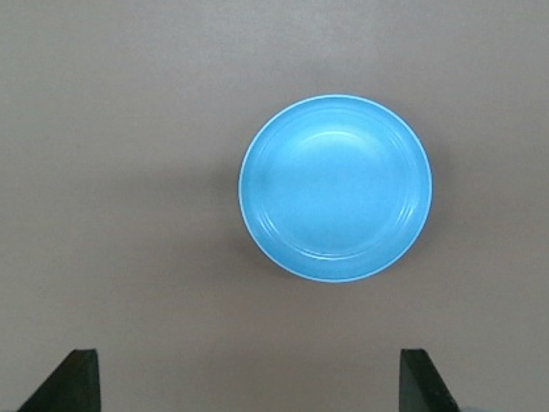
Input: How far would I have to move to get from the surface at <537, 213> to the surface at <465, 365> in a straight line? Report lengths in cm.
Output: Roughly 19.0 cm.
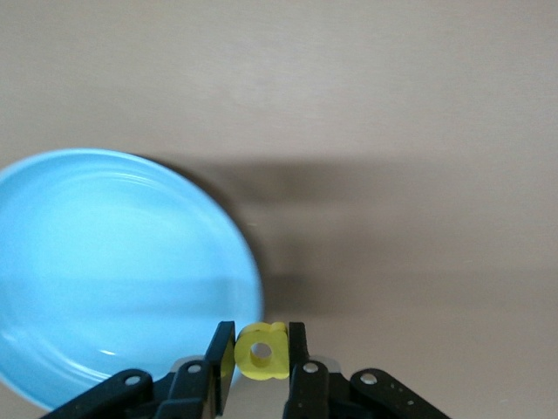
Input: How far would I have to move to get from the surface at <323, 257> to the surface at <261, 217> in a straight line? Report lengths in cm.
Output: Roughly 5.2 cm.
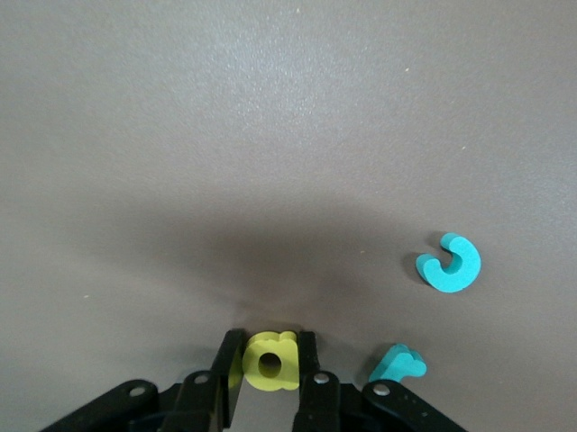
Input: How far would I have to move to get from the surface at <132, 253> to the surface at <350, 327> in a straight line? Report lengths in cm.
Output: Roughly 10.1 cm.
